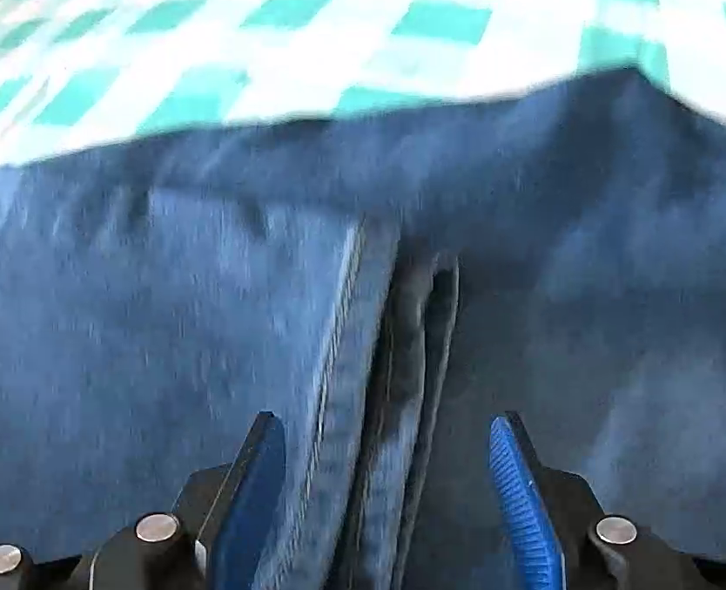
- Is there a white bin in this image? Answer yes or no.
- no
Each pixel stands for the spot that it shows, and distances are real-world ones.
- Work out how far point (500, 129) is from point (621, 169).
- Roughly 51mm in a straight line.
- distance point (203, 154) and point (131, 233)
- ~47mm
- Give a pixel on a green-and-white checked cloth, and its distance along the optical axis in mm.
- (300, 5), 332mm
